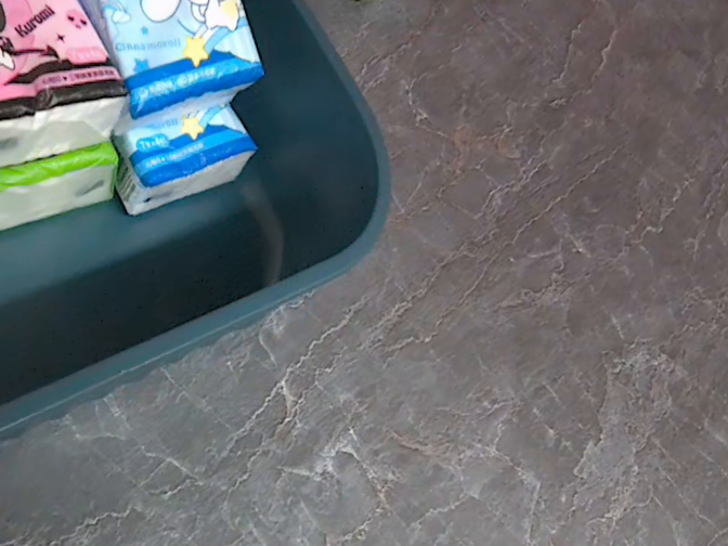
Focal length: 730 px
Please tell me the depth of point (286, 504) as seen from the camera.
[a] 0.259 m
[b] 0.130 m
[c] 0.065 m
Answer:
a
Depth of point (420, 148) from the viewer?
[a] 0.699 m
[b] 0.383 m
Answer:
b
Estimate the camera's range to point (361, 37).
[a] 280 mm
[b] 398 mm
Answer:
b
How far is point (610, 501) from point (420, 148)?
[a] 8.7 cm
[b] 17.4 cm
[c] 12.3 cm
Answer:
b
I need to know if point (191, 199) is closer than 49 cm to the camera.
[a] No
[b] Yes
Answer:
b
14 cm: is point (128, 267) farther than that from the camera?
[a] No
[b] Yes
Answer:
b
